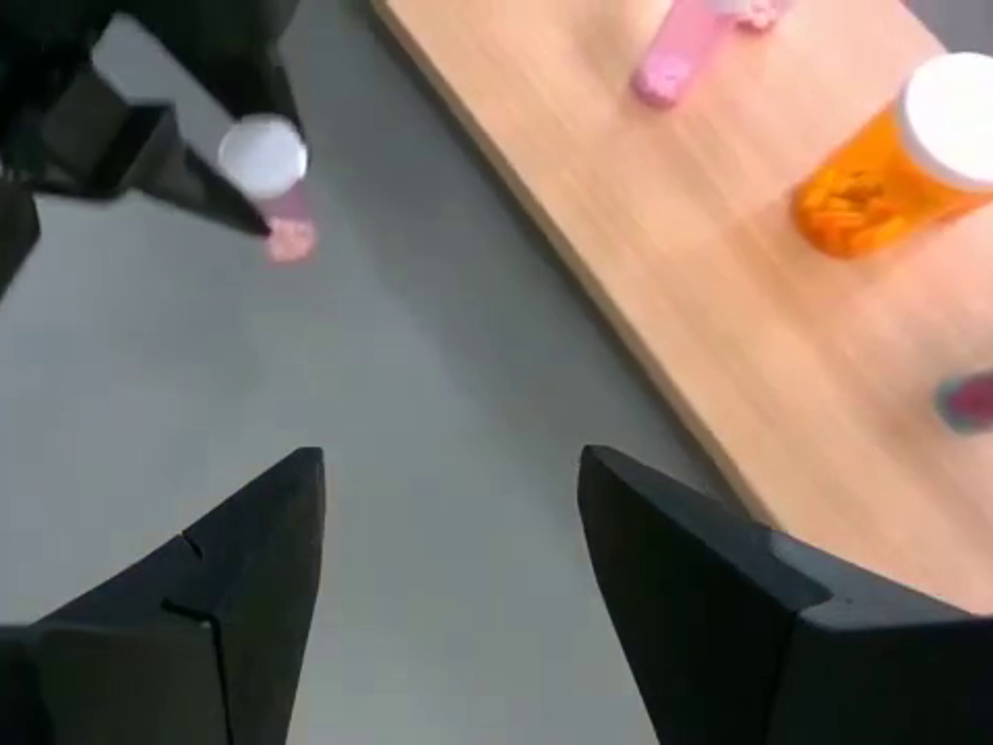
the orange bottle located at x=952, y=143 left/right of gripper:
right
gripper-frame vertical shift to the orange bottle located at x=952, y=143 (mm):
up 51
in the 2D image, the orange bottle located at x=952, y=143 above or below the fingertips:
above
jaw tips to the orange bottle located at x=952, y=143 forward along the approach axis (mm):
114
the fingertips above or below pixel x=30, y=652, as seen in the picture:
above
